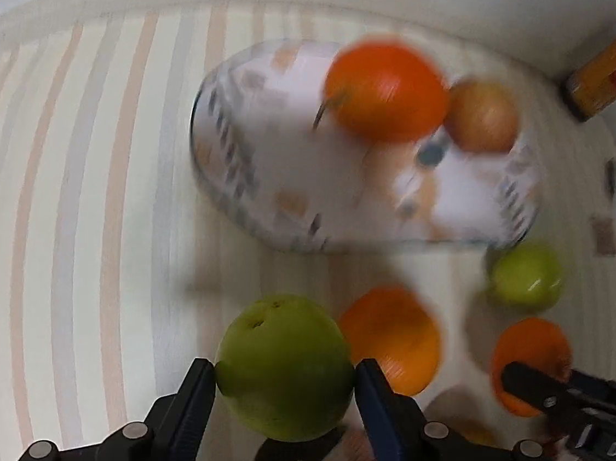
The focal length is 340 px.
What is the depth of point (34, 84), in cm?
19.8
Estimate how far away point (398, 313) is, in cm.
16.1
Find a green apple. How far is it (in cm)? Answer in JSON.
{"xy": [285, 371], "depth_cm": 10.1}
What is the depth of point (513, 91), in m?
0.27
